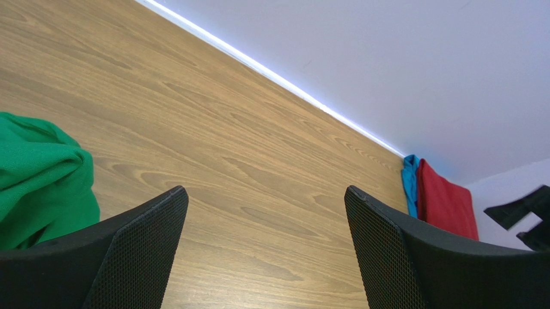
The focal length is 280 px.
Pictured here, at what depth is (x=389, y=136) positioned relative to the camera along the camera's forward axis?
0.745 meters

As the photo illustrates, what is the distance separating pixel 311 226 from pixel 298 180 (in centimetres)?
9.0

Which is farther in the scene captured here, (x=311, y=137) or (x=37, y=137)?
(x=311, y=137)

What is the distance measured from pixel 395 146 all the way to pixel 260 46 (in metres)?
0.456

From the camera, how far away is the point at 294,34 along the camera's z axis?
1.825ft

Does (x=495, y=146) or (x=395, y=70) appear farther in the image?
(x=495, y=146)

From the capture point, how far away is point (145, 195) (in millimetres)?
369

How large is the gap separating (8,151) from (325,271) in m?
0.445

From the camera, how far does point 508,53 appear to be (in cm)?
53.3

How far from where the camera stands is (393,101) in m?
0.655

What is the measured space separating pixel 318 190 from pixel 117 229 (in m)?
0.481

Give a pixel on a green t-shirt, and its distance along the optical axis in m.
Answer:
[38, 180], 0.153 m

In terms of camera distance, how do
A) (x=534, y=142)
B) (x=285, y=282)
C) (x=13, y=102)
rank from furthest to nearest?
1. (x=534, y=142)
2. (x=285, y=282)
3. (x=13, y=102)

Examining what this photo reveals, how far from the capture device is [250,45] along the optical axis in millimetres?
582

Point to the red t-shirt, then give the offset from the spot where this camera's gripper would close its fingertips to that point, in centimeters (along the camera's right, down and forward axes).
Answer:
(445, 206), offset (46.0, 11.0, 59.6)

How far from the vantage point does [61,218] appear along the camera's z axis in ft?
0.658

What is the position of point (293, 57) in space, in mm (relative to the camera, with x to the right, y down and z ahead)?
(36, -215, 595)

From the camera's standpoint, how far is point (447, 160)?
790mm

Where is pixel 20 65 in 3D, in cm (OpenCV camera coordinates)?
(-32.4, -11.7, 35.1)
